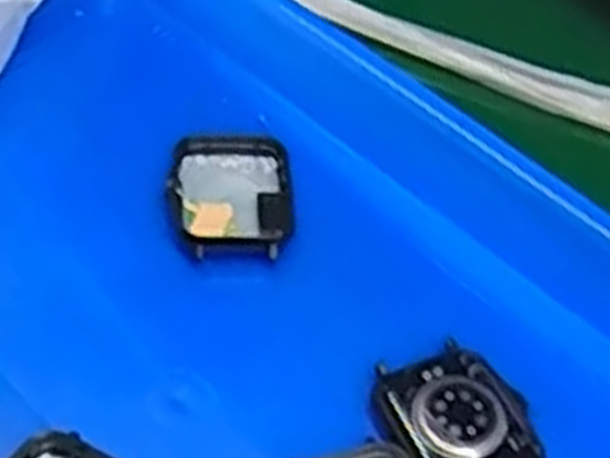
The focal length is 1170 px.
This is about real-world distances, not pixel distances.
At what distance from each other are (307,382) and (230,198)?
67 millimetres

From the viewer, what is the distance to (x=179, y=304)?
35.0 centimetres

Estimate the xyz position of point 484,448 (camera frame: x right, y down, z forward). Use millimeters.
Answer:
(48, 58, 317)

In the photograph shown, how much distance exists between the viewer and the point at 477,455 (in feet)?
1.037

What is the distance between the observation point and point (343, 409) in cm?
33.1

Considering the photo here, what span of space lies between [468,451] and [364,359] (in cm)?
4.1

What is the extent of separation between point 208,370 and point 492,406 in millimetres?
80

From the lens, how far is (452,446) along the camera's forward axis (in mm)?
316

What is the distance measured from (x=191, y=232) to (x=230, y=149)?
37mm

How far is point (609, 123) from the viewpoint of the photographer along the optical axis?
417 mm

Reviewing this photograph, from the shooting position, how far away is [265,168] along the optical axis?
0.374m

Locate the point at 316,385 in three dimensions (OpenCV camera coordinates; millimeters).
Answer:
(3, 45, 335)

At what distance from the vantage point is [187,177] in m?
0.367

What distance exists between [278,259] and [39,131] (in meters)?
0.126

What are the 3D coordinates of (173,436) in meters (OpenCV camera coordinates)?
(-0.036, 0.057, 0.321)

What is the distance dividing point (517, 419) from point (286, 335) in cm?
7.0

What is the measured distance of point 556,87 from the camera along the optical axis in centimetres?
42.4

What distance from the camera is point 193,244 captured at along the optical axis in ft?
1.152
